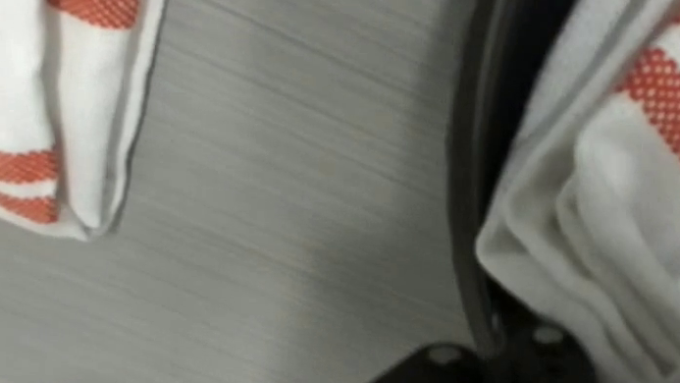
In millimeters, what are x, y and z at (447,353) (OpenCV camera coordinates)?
(19, 28, 123)

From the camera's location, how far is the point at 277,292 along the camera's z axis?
25.2 cm

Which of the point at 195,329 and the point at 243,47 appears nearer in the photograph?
the point at 243,47

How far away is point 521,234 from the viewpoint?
0.448ft

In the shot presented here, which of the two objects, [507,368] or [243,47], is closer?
[507,368]

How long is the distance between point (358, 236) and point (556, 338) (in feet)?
0.377

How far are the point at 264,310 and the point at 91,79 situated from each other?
97mm

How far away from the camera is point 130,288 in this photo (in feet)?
0.883

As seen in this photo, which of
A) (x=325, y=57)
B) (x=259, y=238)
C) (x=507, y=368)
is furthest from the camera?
(x=259, y=238)

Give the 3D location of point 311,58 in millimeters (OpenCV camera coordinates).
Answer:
(-7, -36, 202)

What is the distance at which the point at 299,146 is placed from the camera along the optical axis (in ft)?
0.716

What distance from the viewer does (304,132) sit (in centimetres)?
21.5

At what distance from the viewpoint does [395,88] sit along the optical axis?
0.200 metres

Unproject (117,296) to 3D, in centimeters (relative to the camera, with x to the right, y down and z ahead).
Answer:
(-8.0, 3.8, 27.4)

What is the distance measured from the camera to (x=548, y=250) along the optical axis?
0.133 metres

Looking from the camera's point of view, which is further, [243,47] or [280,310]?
[280,310]

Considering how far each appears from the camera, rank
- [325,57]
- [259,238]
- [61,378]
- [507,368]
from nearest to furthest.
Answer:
[507,368] → [325,57] → [259,238] → [61,378]

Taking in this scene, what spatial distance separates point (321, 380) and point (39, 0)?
15.5 centimetres

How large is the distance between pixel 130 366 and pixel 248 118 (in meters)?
0.129

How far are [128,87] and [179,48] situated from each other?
0.73 inches

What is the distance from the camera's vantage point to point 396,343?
0.250 meters

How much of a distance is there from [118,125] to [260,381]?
0.113 m

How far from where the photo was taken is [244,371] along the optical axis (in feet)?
0.911
